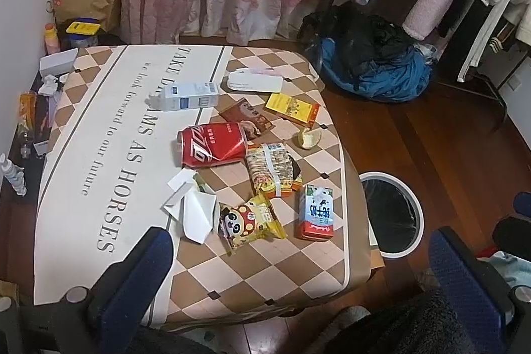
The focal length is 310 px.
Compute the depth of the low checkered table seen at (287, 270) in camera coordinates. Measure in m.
I'd say 0.428 m.
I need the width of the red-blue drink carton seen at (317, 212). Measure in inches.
That'd be about 2.2 in.
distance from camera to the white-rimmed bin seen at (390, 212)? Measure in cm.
Roughly 86.5 cm.
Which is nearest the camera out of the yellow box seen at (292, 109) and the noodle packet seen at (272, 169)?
The closer one is the noodle packet.
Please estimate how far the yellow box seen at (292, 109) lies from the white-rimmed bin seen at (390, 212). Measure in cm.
About 46.7 cm.
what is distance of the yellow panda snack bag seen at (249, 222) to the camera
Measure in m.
Looks like 0.412 m.
